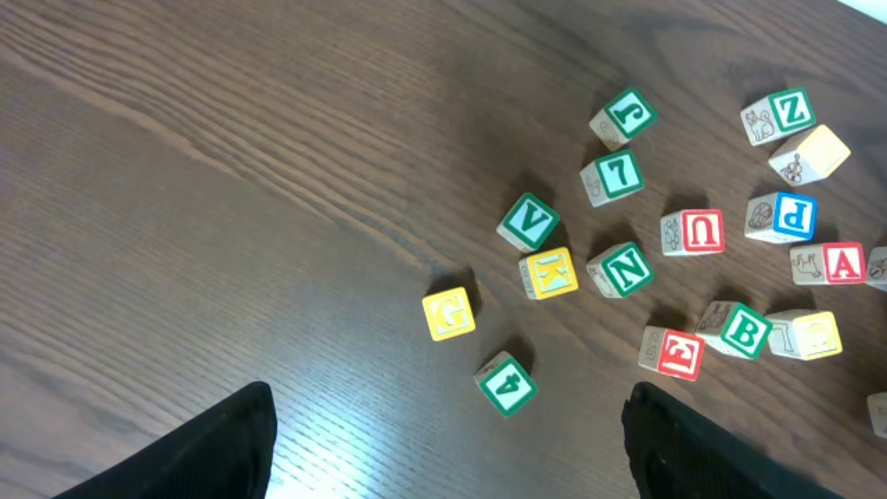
(1) how far left-right is the small green-lettered wooden cube near 503,380 relative to the hand
A rough figure will do.
Solution: 38 mm to the right.
(2) How much farther forward along the tool axis is the yellow-faced cube near 448,313 than the fingertips? A rough figure will do.
Solution: 183 mm.
(3) How far does the TCP still need to travel forward to reach the level of the small green-lettered wooden cube near 503,380? A rough figure will do.
Solution: 161 mm.
